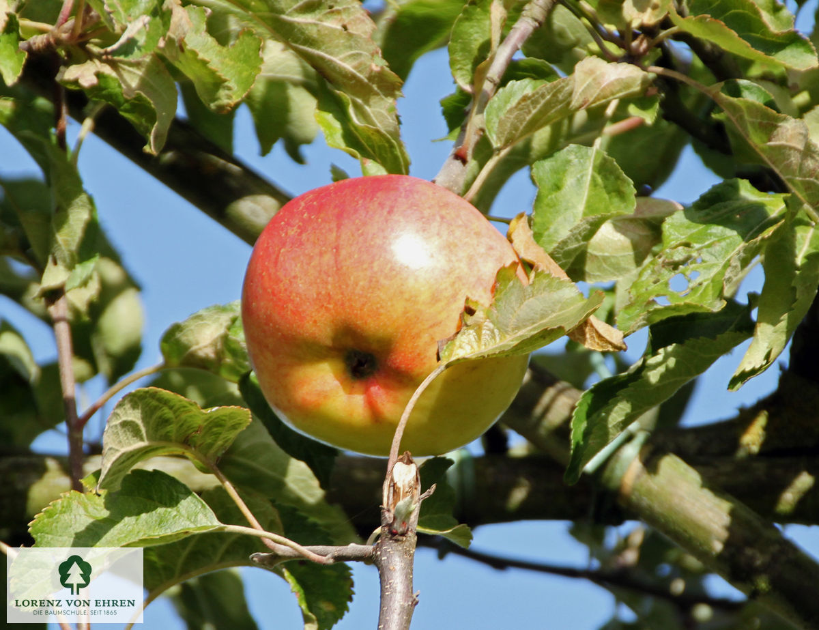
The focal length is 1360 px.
(1) width of the apple seen at 374,313 (centimetres)? Format: JSON
Solution: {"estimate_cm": 7.4}
(2) How far are the green leaf seen at 124,514 and the leaf with holes seen at 652,377 from each other (centimetres)? Format: JSON
Solution: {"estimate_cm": 15.0}
